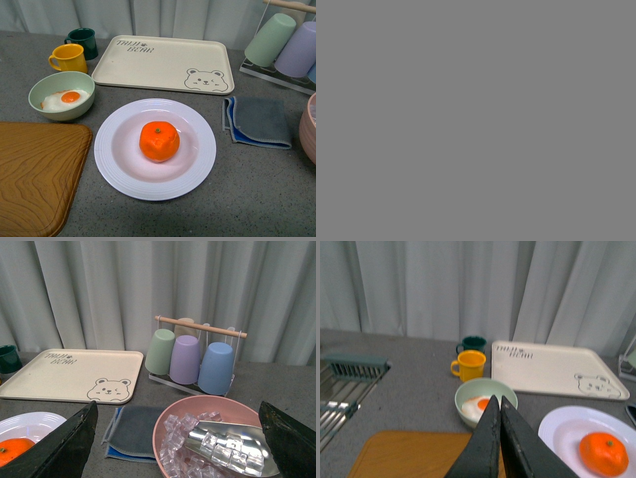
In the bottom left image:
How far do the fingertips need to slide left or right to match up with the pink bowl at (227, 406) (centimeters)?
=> The left/right displacement of the pink bowl at (227, 406) relative to the tool tip is 12.4 centimeters right.
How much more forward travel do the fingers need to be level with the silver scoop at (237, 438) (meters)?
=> Along where the gripper points, the separation between its tips and the silver scoop at (237, 438) is 0.131 meters.
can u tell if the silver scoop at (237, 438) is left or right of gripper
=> The silver scoop at (237, 438) lies to the gripper's right.
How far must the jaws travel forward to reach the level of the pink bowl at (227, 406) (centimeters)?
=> The forward offset of the pink bowl at (227, 406) from the gripper's fingertips along the gripper's axis is 20.8 centimeters.
